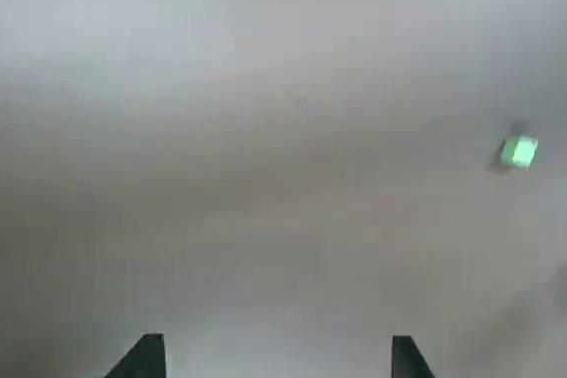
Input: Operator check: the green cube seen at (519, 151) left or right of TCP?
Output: right
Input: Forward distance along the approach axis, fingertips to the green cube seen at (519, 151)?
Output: about 0.236 m
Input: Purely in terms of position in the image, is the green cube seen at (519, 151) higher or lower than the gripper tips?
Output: higher
